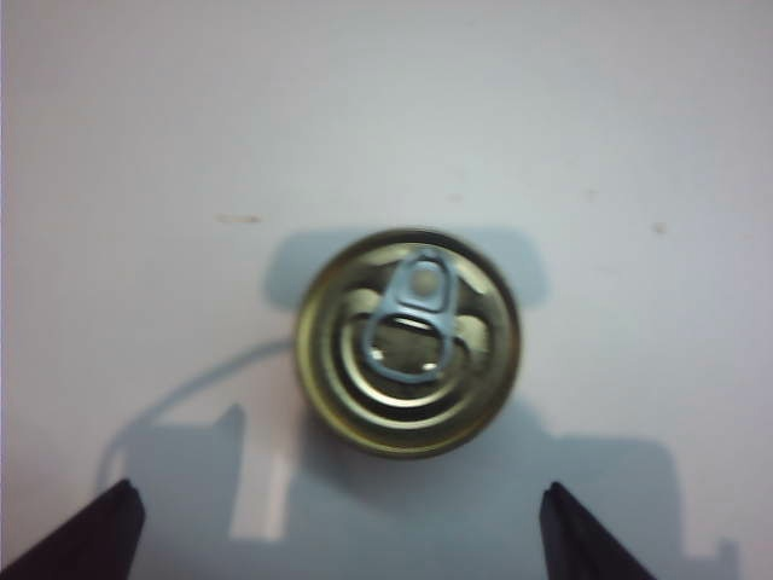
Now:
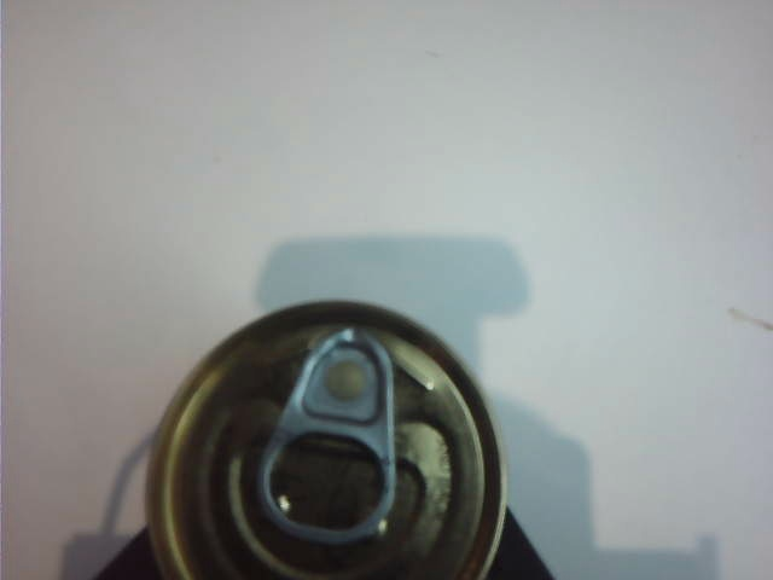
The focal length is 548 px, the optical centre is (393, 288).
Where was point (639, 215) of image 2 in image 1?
[125, 168]
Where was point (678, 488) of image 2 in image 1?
[198, 397]
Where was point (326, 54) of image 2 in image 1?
out of view
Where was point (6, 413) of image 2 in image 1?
out of view
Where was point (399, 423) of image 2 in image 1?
moved
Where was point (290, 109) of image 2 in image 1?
out of view
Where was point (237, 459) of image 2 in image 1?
moved
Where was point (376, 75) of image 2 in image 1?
out of view
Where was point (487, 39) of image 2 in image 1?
out of view
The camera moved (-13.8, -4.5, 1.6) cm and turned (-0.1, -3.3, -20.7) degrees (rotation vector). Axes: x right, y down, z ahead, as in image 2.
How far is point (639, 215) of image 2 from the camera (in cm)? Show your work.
Match in image 1: (125, 168)
Lens distortion: small
With the camera's turn undone = (125, 168) rotated by (0.1, 3.3, 20.7) degrees = (220, 90)
Parallax in x = 220 - 639 = -419 px
Pixels from centre = 220 - 393 = -173 px
Depth = (focal length · move right - pixels from centre · move ahead) / parallax = (548 · (-13.8) - (-173) · 1.6) / (-419) = (-7562.4 - (-276.8)) / (-419) = -7285.6 / (-419) = 17.4 cm
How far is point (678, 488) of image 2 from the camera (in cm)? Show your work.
Match in image 1: (198, 397)
Lens distortion: small
With the camera's turn undone = (198, 397) rotated by (0.1, 3.3, 20.7) degrees = (207, 325)
Parallax in x = 207 - 678 = -471 px
Pixels from centre = 207 - 393 = -186 px
Depth = (focal length · move right - pixels from centre · move ahead) / parallax = (548 · (-13.8) - (-186) · 1.6) / (-471) = (-7562.4 - (-297.6)) / (-471) = -7264.8 / (-471) = 15.4 cm
